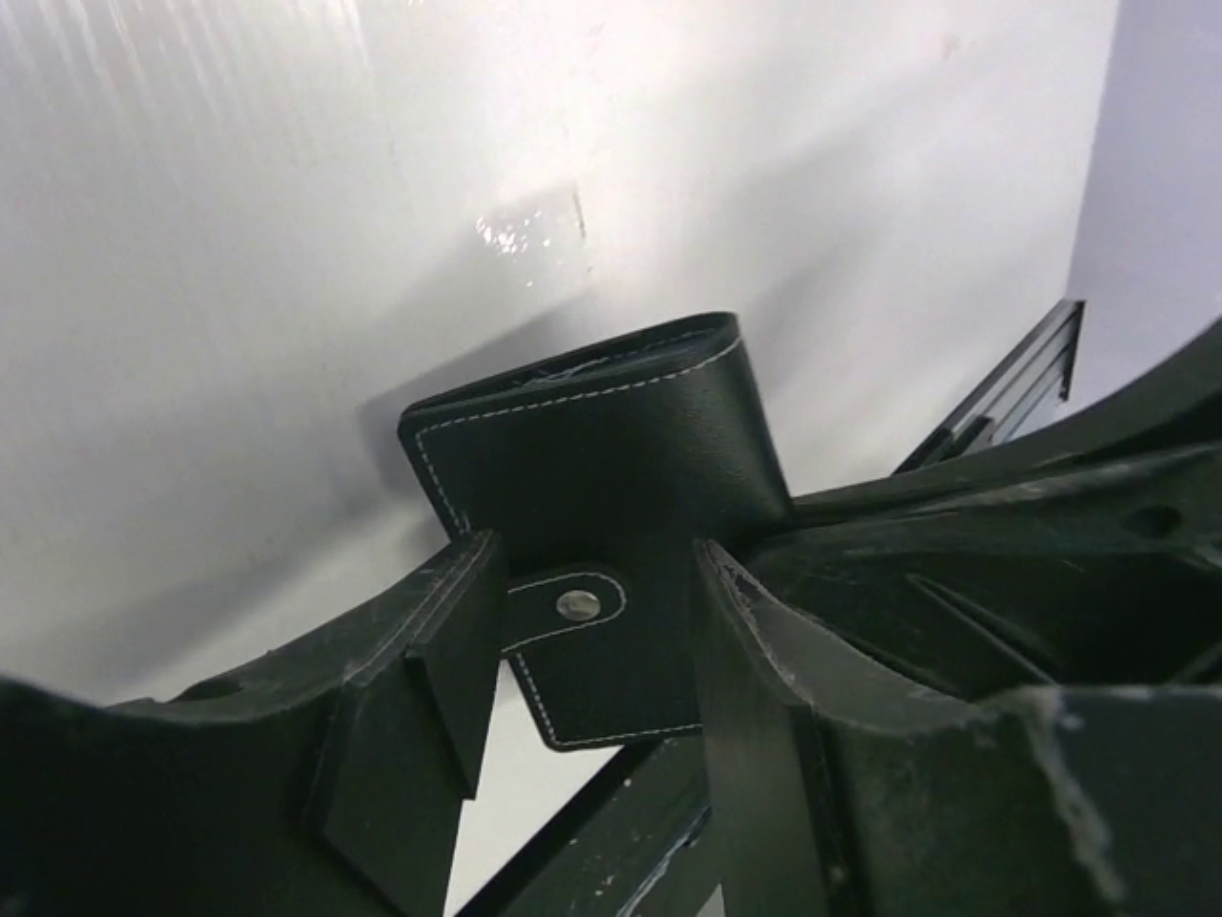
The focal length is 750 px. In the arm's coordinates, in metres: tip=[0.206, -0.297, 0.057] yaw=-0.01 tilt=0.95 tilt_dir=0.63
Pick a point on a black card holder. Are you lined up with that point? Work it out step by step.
Black card holder: at (608, 453)
Going straight down, the gripper lands at: (540, 521)
Gap right in the picture ≈ 0.010 m
Gap up in the picture ≈ 0.016 m
Picture right, in the arm's axes = (cos(yaw), sin(yaw)) = (cos(-0.01), sin(-0.01)) = (1.000, -0.010)
Picture up, in the arm's axes = (-sin(yaw), cos(yaw)) = (0.010, 1.000)
Move = gap right × picture right + gap up × picture up = 0.010 × (1.000, -0.010) + 0.016 × (0.010, 1.000) = (0.010, 0.016) m
New position = tip + move = (0.206, -0.297) + (0.010, 0.016) = (0.216, -0.281) m
Length of the move = √(0.010² + 0.016²) = 0.019 m
Lined up (within 0.02 m)? 0.019 < 0.02, so yes
